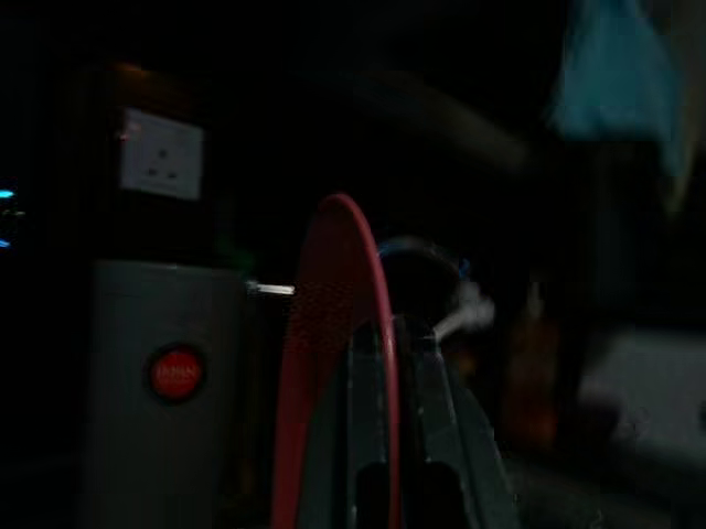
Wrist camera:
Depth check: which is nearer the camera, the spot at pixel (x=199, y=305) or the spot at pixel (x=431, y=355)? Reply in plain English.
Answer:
Measured from the camera, the closer of the spot at pixel (x=199, y=305) and the spot at pixel (x=431, y=355) is the spot at pixel (x=431, y=355).
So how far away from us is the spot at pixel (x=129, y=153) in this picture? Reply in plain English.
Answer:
The depth at the spot at pixel (x=129, y=153) is 44.0 cm.
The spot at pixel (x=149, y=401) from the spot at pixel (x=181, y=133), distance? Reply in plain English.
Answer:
The real-world distance between the spot at pixel (x=149, y=401) and the spot at pixel (x=181, y=133) is approximately 28.0 cm.
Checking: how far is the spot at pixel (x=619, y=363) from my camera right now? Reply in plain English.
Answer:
Measured from the camera, the spot at pixel (x=619, y=363) is 84.8 cm away.
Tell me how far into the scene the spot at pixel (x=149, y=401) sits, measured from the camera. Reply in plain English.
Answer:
In camera coordinates, the spot at pixel (x=149, y=401) has a depth of 33.5 cm.
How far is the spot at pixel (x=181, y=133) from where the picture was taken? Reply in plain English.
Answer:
The spot at pixel (x=181, y=133) sits 47.3 cm from the camera.
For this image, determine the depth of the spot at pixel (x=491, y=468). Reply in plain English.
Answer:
The spot at pixel (x=491, y=468) sits 6.7 cm from the camera.
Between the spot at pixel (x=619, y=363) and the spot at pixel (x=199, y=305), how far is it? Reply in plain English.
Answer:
The 3D distance between the spot at pixel (x=199, y=305) and the spot at pixel (x=619, y=363) comes to 81.3 cm.
